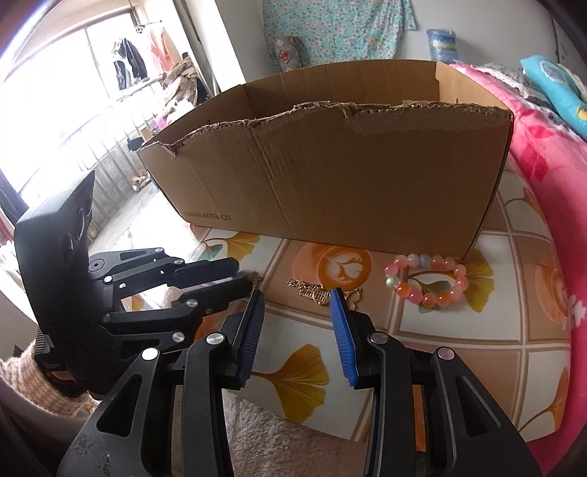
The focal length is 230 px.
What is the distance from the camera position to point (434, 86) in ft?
0.644

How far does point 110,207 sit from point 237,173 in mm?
2510

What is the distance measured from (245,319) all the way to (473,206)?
0.435ft

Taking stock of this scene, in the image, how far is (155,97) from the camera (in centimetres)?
182.7

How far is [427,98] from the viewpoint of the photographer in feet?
0.704

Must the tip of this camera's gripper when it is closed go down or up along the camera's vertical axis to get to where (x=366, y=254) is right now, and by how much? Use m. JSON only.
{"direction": "up", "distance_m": 0.026}

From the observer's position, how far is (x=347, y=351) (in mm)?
76

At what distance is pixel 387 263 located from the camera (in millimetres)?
156

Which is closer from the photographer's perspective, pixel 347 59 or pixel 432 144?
pixel 432 144

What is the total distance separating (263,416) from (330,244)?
5.39 inches

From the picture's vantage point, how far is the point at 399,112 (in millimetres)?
80

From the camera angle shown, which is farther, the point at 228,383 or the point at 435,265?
the point at 435,265

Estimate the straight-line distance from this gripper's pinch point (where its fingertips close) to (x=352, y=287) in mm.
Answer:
42

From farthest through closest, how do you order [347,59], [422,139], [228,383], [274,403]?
[347,59] > [274,403] > [422,139] > [228,383]

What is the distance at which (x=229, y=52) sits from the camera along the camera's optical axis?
48.23 inches

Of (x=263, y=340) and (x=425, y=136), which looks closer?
(x=425, y=136)

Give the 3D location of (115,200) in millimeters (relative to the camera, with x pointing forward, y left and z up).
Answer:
(1763, 1951, 426)

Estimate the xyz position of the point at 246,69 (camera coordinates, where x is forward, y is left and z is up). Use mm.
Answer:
(1392, 430, 1384)

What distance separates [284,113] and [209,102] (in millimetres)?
226

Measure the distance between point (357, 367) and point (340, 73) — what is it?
12.67 inches

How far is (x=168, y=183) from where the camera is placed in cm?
20.0

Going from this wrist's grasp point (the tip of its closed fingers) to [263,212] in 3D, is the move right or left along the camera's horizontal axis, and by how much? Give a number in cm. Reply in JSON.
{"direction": "left", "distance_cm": 3.0}

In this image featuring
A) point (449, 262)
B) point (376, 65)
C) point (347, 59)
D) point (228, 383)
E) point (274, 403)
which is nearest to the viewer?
point (228, 383)

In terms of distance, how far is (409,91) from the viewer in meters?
0.219

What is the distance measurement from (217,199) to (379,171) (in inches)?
5.50

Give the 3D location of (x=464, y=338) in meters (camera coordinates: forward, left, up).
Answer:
(0.103, -0.102, -0.060)

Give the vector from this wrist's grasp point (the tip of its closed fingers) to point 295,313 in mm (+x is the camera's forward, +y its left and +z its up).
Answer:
(21, 5, -13)
